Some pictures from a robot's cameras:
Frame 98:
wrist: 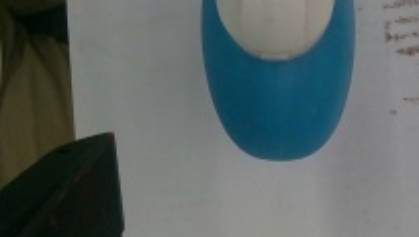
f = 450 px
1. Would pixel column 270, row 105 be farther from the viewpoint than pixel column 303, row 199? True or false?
False.
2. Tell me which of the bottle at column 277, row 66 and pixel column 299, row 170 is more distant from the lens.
Pixel column 299, row 170.
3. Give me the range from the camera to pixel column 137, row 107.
About 0.33 m.
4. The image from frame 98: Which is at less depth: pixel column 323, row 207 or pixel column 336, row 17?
Pixel column 336, row 17.
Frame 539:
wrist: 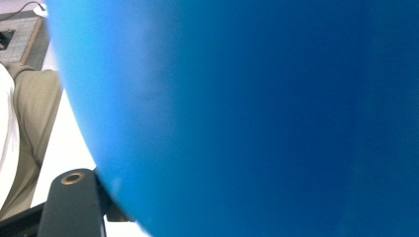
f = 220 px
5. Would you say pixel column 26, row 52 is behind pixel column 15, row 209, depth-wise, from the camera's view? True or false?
True.
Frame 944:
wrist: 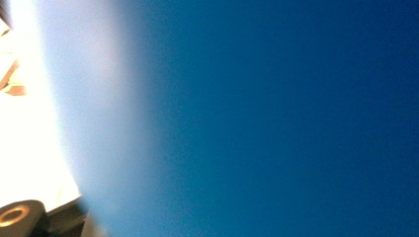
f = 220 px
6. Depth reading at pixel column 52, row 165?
About 0.32 m.
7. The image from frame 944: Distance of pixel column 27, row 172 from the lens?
About 0.30 m.
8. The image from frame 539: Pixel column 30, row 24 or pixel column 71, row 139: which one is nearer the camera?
Pixel column 71, row 139.
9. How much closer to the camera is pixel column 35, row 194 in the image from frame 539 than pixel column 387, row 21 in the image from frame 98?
0.13 m.
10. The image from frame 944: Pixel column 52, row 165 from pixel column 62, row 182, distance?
About 0.03 m.
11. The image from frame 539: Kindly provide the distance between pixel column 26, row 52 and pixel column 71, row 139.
About 1.46 m.
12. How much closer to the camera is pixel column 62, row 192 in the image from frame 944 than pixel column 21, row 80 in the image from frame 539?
0.05 m.
